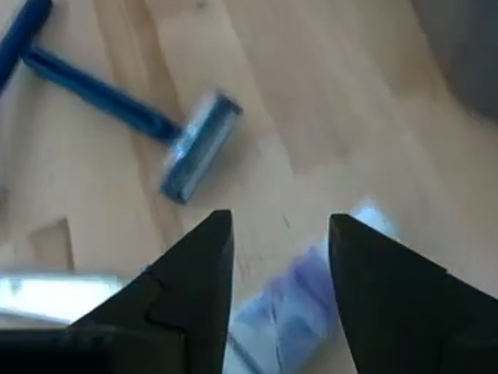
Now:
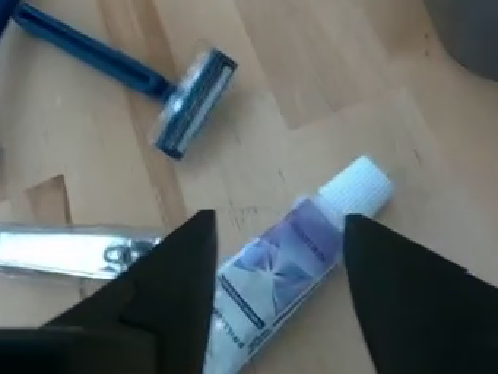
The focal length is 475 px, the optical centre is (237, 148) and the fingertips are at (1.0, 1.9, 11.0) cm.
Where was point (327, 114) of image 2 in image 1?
[334, 158]
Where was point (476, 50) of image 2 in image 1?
[485, 94]
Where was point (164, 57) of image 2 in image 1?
[169, 100]
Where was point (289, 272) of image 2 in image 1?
[293, 326]
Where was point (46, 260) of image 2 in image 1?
[45, 308]
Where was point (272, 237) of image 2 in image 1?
[276, 288]
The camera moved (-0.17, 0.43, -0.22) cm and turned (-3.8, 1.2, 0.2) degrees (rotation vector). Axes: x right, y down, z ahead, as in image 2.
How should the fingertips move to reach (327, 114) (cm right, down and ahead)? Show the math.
Same point in image 1: (334, 158)
Lens distortion: small
Without the rotation = (334, 158) rotated by (3.8, -1.2, -0.2) degrees = (324, 126)
Shift in y = 126 - 114 = 12 px
Pixels from centre = 126 - 148 = -22 px
Depth = (focal length · move down - pixels from centre · move ahead) / shift = (475 · 0.43 - (-22) · (-0.22)) / 12 = (204.25 - 4.84) / 12 = 199.41 / 12 = 16.6 cm
Right of the camera = (x - centre x) · depth / focal length = (327 - 237) · 16.6 / 475 = 3.1 cm
Down from the camera = (y - centre y) · depth / focal length = (114 - 148) · 16.6 / 475 = -1.2 cm
From the fingertips = (right, down, depth) - fingertips = (3.1, -1.2, 16.6) - (1.0, 1.9, 11.0) = (2.1, -3.1, 5.6) cm
Between the fingers? no
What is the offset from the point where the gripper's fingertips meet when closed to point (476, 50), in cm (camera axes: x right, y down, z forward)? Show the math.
Same point in image 1: (485, 94)
Lens distortion: small
Without the rotation = (485, 94) rotated by (3.8, -1.2, -0.2) degrees = (475, 62)
Shift in y = 62 - 50 = 12 px
Pixels from centre = 62 - 148 = -86 px
Depth = (focal length · move down - pixels from centre · move ahead) / shift = (475 · 0.43 - (-86) · (-0.22)) / 12 = (204.25 - 18.92) / 12 = 185.33 / 12 = 15.4 cm
Right of the camera = (x - centre x) · depth / focal length = (476 - 237) · 15.4 / 475 = 7.7 cm
Down from the camera = (y - centre y) · depth / focal length = (50 - 148) · 15.4 / 475 = -3.2 cm
From the fingertips = (right, down, depth) - fingertips = (7.7, -3.2, 15.4) - (1.0, 1.9, 11.0) = (6.7, -5.1, 4.4) cm
Between the fingers? no
